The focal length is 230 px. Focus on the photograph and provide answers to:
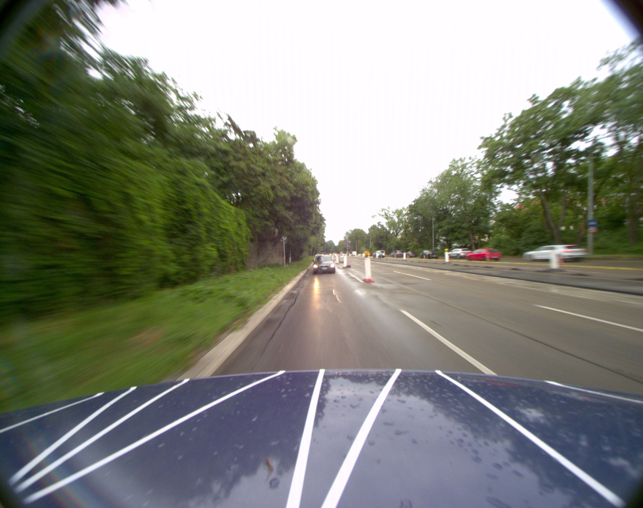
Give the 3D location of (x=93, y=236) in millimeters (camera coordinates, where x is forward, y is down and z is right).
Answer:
(5110, -454, -5186)

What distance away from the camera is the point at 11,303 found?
4106mm

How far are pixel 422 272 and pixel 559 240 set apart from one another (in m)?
19.9

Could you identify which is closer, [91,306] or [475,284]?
[91,306]

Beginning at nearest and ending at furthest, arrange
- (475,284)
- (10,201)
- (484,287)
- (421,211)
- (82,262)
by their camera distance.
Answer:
(10,201) < (82,262) < (484,287) < (475,284) < (421,211)

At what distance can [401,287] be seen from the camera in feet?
32.4

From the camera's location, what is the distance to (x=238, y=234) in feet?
42.6

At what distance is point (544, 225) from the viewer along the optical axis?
2644 cm

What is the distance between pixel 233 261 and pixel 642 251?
30.5 meters

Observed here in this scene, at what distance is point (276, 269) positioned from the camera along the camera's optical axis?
54.5 feet

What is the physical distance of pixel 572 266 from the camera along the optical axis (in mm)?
15474

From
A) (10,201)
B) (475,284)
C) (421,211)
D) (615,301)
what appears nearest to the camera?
(10,201)

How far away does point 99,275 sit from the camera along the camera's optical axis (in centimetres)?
540

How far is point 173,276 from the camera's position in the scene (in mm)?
8602

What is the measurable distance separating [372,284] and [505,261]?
57.8 ft

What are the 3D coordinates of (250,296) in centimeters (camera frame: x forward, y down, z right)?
(757, 133, -243)

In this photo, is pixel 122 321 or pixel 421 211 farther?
pixel 421 211

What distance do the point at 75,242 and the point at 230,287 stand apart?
433 centimetres

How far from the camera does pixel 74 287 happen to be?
16.2ft

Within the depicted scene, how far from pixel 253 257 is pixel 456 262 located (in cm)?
2050

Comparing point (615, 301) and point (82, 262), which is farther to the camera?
point (615, 301)

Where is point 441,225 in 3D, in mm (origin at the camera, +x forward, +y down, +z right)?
(45865, -6315, 24115)

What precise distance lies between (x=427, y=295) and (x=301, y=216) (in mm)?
19563
